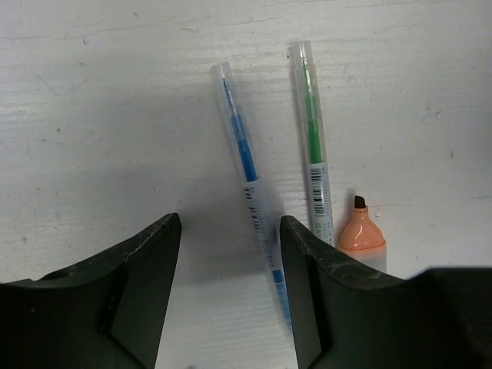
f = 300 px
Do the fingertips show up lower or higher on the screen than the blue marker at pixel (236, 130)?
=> lower
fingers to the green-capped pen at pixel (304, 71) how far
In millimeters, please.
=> 79
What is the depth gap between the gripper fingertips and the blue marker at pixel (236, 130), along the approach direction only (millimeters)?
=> 29
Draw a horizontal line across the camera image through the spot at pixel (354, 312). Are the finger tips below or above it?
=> above
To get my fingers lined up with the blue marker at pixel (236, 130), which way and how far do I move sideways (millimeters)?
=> right 3
